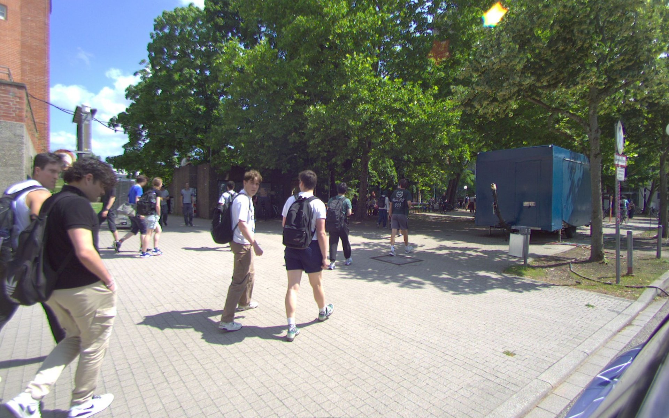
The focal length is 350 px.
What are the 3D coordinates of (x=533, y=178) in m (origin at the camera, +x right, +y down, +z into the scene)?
(6.54, -0.82, 11.13)

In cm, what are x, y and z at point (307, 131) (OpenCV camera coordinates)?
(-87, -273, 1330)

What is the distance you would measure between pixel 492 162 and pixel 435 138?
2103mm

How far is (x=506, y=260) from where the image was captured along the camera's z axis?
8122 millimetres

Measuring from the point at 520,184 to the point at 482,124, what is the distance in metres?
8.16

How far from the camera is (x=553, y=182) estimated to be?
10646 mm

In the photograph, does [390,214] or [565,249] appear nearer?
[390,214]

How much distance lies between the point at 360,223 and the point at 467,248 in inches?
329

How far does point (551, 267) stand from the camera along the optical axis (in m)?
7.63

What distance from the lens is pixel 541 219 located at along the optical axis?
1091 cm

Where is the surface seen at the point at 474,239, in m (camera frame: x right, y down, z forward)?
(4.68, 1.08, 11.25)

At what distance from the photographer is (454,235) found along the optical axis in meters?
12.1

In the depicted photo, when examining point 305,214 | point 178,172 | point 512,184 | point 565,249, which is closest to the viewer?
point 305,214

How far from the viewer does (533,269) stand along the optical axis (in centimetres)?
729

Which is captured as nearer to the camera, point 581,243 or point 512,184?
point 581,243

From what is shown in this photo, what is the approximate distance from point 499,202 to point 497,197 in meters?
0.56

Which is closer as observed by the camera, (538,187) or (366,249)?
(366,249)

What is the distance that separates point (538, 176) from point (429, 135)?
12.6 feet

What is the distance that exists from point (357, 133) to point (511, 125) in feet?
26.1

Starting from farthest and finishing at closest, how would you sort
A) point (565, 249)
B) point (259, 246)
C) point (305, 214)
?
1. point (565, 249)
2. point (259, 246)
3. point (305, 214)

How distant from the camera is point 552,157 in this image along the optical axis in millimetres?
10677

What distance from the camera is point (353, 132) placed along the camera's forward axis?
13.0 metres

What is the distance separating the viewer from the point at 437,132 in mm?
12370
